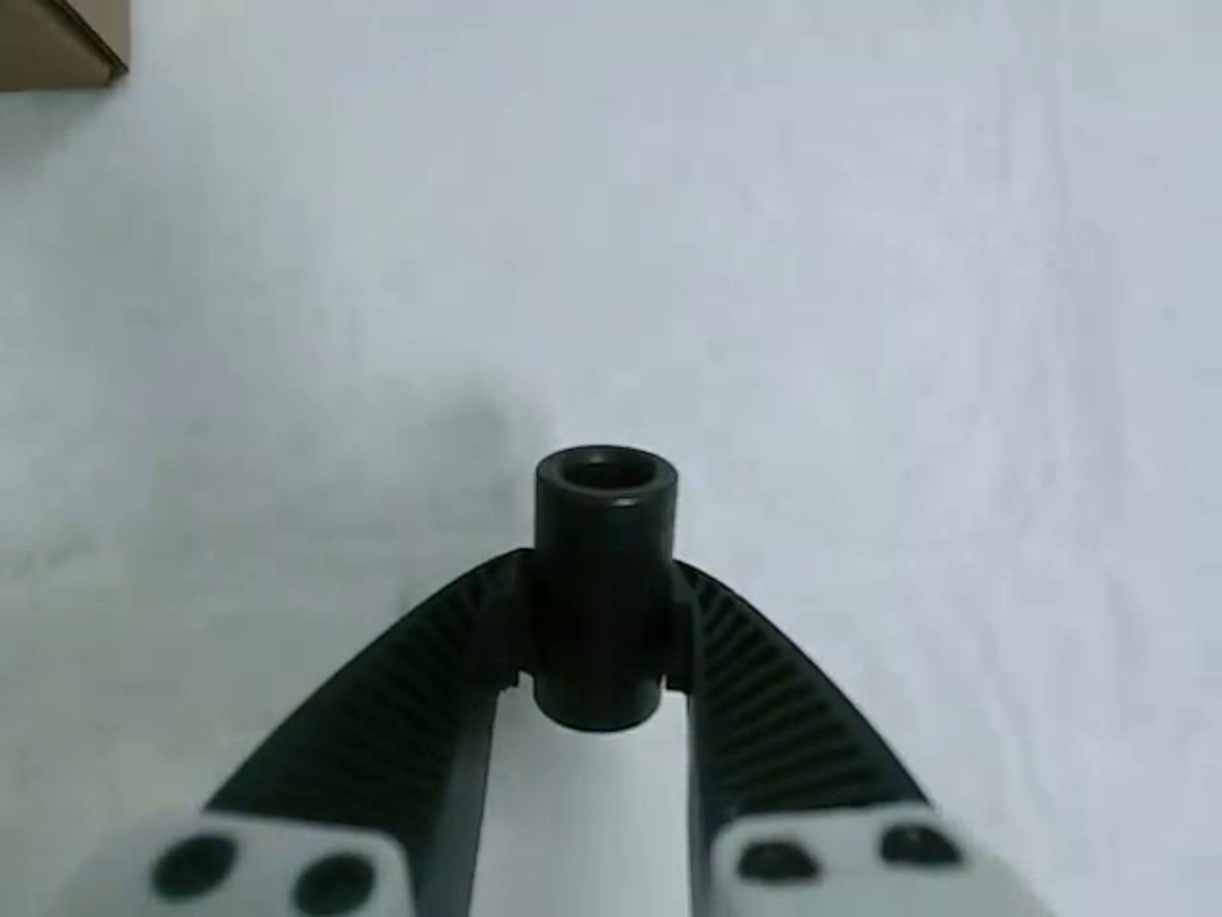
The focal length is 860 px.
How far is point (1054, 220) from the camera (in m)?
0.154
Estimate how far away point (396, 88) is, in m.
0.163
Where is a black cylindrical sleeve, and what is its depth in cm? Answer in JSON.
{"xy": [602, 543], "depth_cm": 11.7}
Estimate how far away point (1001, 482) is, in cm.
14.9
